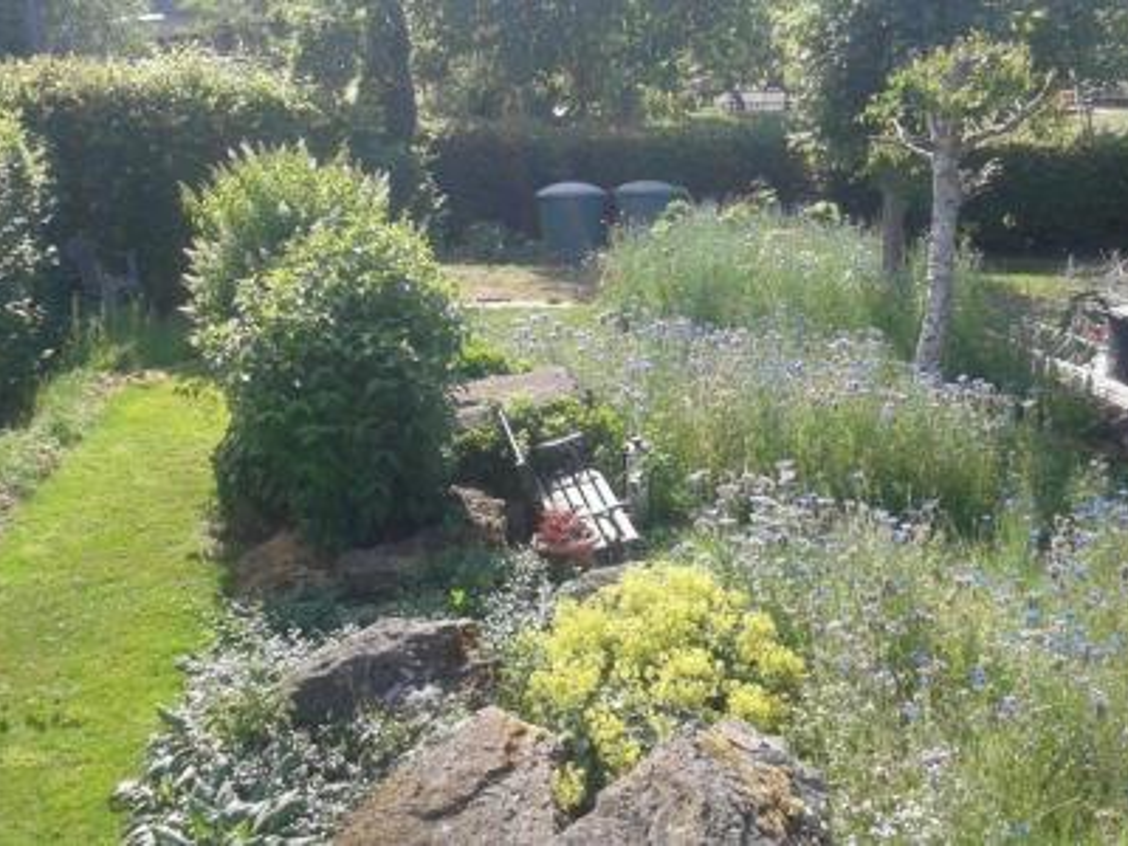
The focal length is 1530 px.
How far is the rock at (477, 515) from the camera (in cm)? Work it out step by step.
Opposite edges: (472, 487), (500, 547)
Physical span ≈ 30.9 cm
Span in the image = sqrt((500 - 472)^2 + (547 - 487)^2) = 66 px
Distance = focal length * physical span / span in the image = 1530 * 30.9 / 66 = 716.3 cm
